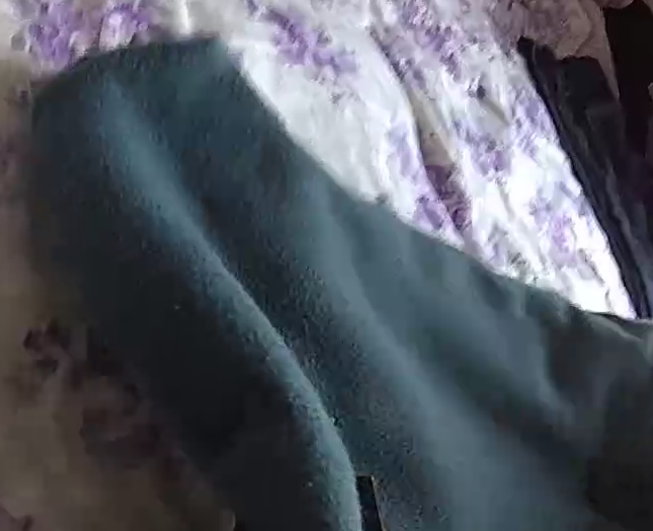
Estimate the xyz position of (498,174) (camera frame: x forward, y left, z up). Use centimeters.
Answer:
(35.9, -10.2, 5.5)

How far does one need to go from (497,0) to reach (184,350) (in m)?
0.696

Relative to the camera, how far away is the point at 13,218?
0.411 ft

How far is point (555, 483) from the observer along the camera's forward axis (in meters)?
0.186

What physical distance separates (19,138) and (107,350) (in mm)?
57

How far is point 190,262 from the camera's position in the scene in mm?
107

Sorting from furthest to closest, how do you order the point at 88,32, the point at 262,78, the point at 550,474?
the point at 262,78, the point at 550,474, the point at 88,32

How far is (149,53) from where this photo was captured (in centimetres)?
14.3

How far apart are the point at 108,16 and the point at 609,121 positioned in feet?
2.045

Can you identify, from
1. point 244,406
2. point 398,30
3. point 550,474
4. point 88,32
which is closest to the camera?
point 244,406

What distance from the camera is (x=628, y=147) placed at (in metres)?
0.652

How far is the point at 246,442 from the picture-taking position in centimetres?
9.7

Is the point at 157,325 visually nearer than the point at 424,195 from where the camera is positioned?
Yes

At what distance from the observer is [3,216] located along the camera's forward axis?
0.124m

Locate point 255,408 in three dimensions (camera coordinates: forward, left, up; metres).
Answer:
(0.098, 0.011, -0.023)

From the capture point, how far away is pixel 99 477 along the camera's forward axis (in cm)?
11.3

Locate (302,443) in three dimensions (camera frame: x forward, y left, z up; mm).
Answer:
(95, 4, -28)

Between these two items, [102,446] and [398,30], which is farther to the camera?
[398,30]

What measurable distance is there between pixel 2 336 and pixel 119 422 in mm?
30

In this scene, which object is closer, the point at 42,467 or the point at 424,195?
the point at 42,467

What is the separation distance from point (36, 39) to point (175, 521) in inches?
5.15

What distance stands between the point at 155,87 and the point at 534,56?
59.1cm

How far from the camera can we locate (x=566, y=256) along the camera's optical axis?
1.288ft
